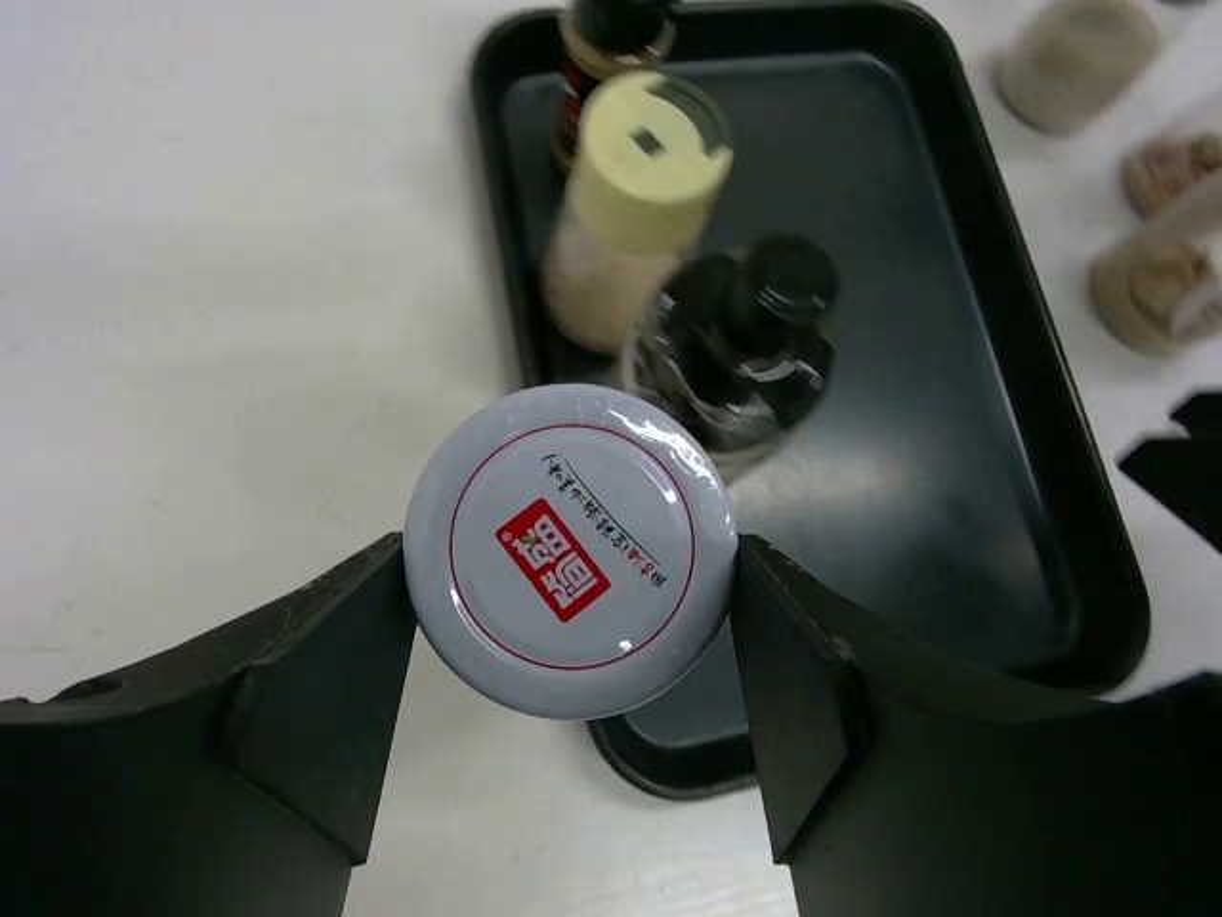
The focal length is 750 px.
<question>the brown bottle @ (608, 29) vs the black-capped bottle @ (749, 344), which is further away</question>
<answer>the brown bottle</answer>
<question>what's the real distance the black tray @ (993, 383) to the yellow-capped bottle @ (640, 191)</question>
<answer>8.6 inches</answer>
<question>i wonder if the silver-capped jar @ (569, 551) is wider than 4.4 inches</question>
<answer>no</answer>
<question>Identify the one closer to the camera: the black tray @ (993, 383) or the silver-capped jar @ (569, 551).</question>
<answer>the silver-capped jar</answer>
